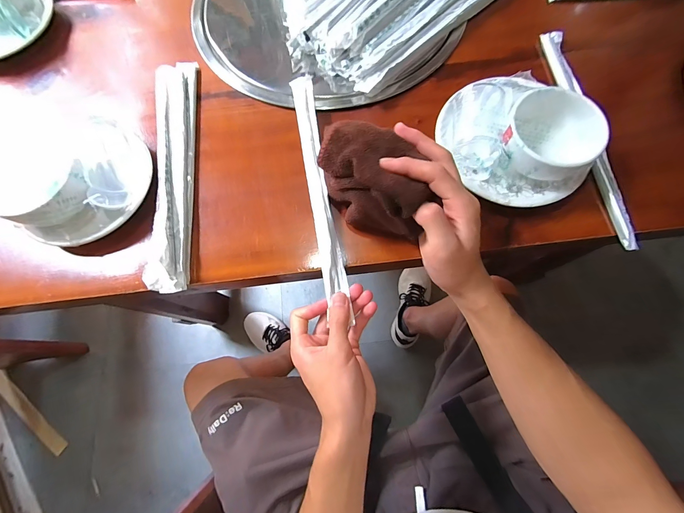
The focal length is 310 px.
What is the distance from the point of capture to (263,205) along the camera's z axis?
0.359 metres

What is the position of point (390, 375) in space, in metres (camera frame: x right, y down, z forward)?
(0.148, 0.365, 0.960)

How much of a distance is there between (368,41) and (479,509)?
0.611 meters

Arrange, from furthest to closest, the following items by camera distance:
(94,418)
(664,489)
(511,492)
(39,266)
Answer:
(94,418), (511,492), (39,266), (664,489)

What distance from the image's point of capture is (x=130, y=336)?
1.008 metres

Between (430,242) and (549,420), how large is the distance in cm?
19.4

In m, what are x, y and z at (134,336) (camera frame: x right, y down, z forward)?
(-0.670, 0.257, 1.009)

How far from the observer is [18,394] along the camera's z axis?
3.225 feet

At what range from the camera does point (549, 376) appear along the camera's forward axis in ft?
0.904

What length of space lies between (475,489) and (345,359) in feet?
1.027

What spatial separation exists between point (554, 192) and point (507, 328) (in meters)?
0.156

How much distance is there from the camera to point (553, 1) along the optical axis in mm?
419

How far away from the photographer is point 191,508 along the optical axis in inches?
26.58

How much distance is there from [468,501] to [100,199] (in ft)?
1.882

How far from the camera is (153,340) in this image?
1.010 metres

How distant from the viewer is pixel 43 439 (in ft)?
3.079

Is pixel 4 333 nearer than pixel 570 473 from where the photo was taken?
No

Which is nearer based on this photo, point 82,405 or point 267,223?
point 267,223

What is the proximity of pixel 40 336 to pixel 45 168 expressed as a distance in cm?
94.1

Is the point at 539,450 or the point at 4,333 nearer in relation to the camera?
the point at 539,450

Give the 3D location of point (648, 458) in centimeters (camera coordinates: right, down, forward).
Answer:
(25.4, 16.7, 25.9)

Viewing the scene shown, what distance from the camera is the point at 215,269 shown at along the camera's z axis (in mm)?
333

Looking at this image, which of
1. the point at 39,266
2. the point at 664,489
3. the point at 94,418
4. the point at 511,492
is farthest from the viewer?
the point at 94,418
